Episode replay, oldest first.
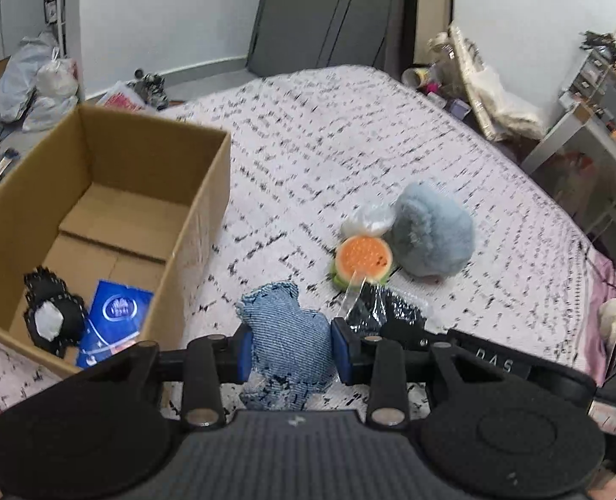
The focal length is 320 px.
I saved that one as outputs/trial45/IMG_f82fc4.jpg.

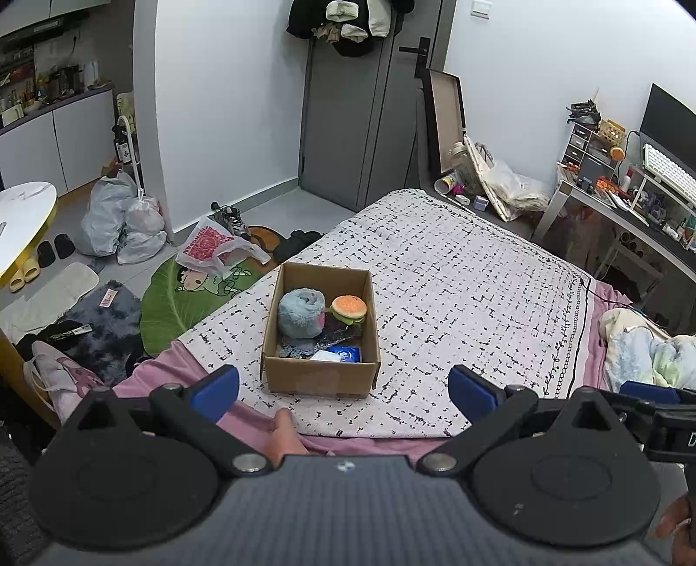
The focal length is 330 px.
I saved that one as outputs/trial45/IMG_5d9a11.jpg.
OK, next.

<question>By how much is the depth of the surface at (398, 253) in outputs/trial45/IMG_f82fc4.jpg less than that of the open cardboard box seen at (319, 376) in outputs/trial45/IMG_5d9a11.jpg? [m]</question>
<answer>0.126 m</answer>
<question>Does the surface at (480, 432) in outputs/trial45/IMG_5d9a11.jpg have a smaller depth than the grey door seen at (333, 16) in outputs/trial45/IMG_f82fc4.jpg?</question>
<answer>yes</answer>
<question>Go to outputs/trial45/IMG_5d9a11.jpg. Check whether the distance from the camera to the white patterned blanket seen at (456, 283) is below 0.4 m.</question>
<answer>no</answer>
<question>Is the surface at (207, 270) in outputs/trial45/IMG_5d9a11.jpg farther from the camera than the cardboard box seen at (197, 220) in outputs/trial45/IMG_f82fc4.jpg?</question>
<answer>yes</answer>
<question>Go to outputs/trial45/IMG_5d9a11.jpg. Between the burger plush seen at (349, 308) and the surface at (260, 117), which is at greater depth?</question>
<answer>the surface at (260, 117)</answer>
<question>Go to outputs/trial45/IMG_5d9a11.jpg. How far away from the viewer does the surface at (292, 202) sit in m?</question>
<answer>1.818 m</answer>
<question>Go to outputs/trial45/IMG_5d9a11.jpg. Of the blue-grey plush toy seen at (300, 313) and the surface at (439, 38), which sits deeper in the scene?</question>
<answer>the surface at (439, 38)</answer>
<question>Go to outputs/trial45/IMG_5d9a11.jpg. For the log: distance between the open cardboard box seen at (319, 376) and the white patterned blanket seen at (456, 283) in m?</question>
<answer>0.402 m</answer>
